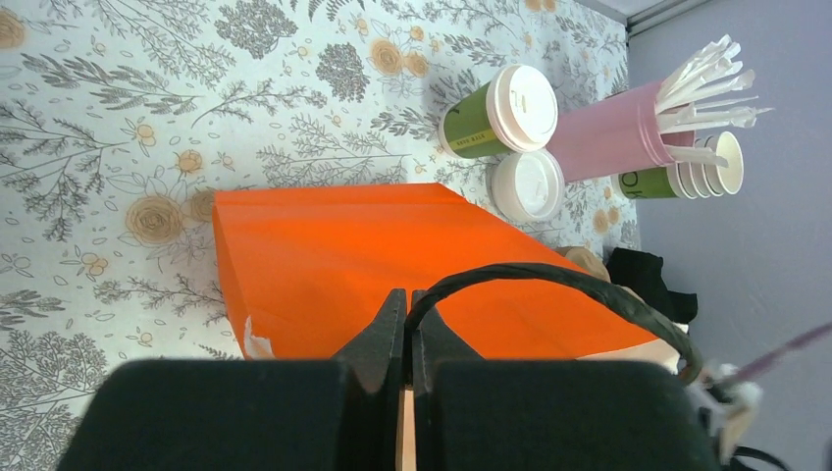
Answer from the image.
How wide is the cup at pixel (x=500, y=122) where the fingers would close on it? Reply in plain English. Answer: Maybe 74 millimeters.
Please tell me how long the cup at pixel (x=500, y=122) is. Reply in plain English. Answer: Estimated 126 millimeters.
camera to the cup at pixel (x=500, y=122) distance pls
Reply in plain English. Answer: Maybe 409 millimeters.
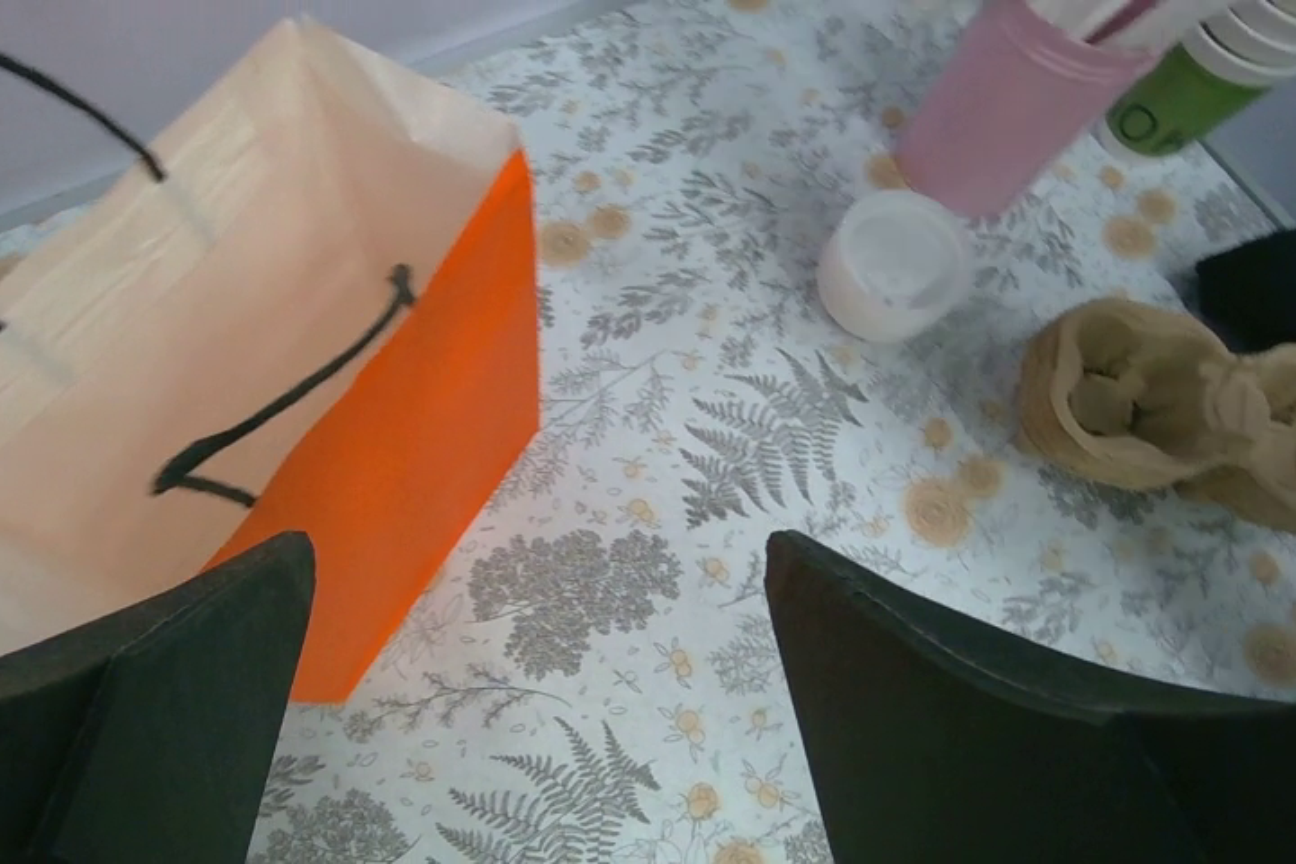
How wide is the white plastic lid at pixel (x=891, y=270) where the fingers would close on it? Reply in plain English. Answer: Maybe 106 millimeters.
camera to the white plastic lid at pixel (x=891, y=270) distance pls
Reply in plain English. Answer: Maybe 514 millimeters.
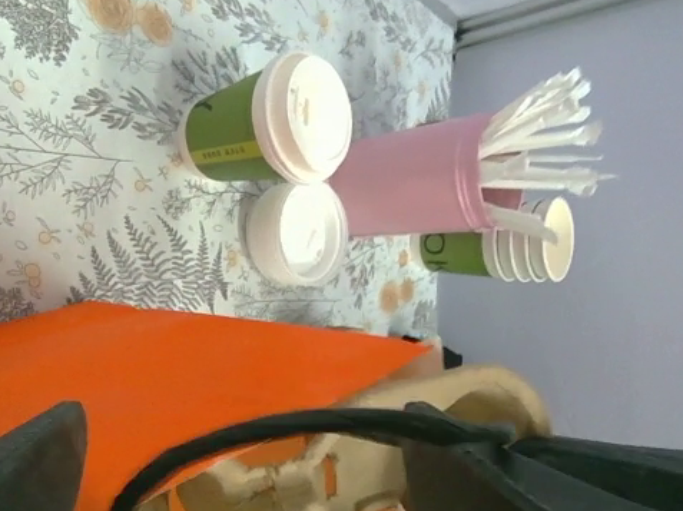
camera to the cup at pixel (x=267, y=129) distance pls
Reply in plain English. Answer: Maybe 404 millimeters.
